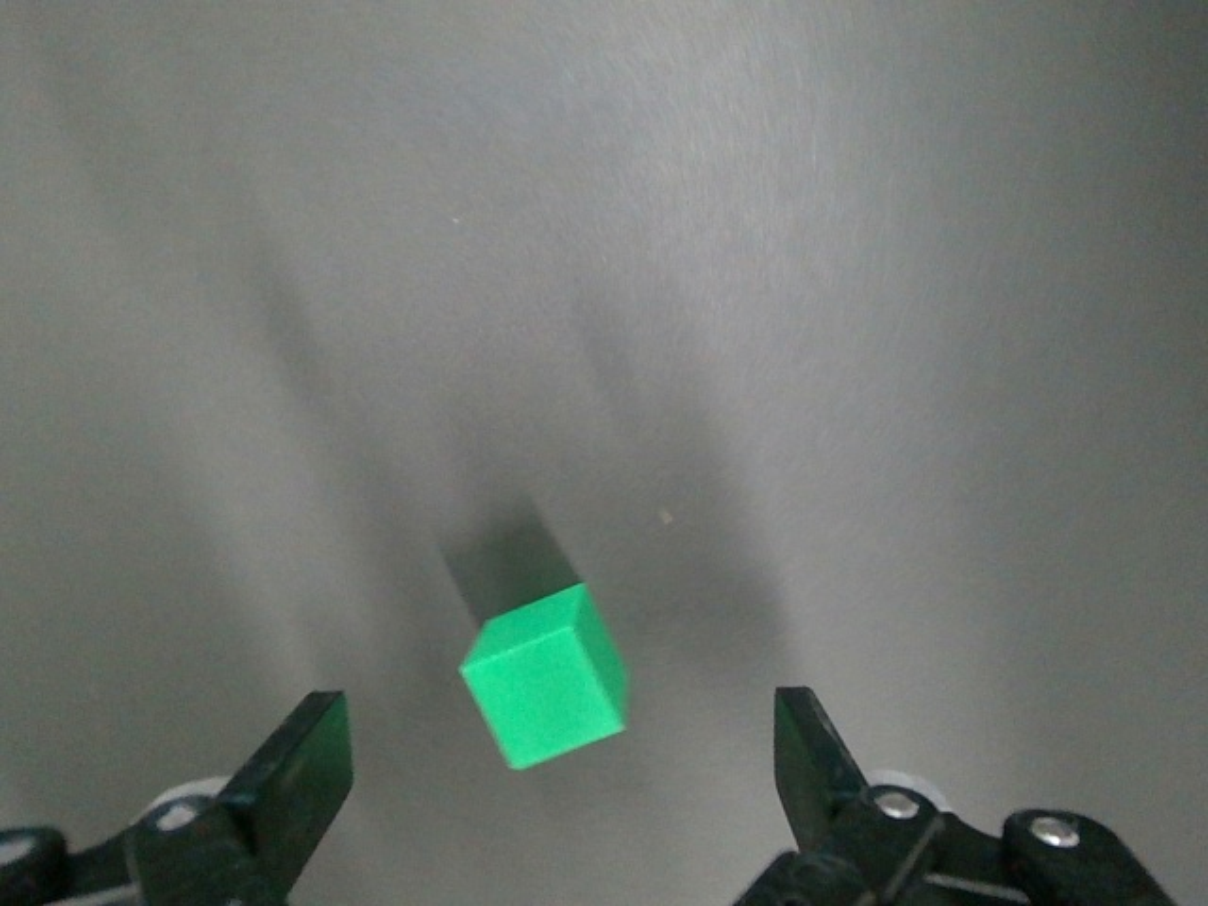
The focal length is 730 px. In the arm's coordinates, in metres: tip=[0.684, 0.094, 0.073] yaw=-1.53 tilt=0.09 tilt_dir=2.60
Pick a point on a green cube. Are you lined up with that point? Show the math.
Green cube: at (542, 671)
Spot straight below the gripper: (580, 657)
Offset right in the picture ≈ -0.010 m
Offset up in the picture ≈ -0.004 m
Picture right, in the arm's axes = (cos(yaw), sin(yaw)) = (cos(-1.53), sin(-1.53)) = (0.041, -0.999)
Picture up, in the arm's axes = (-sin(yaw), cos(yaw)) = (0.999, 0.041)
Move = offset right × picture right + offset up × picture up = -0.010 × (0.041, -0.999) + (-0.004) × (0.999, 0.041) = (-0.004, 0.010) m
New position = tip + move = (0.684, 0.094) + (-0.004, 0.010) = (0.680, 0.104) m
Length of the move = √((-0.004)² + 0.010²) = 0.011 m
Lined up (within 0.02 m)? 0.011 < 0.02, so yes
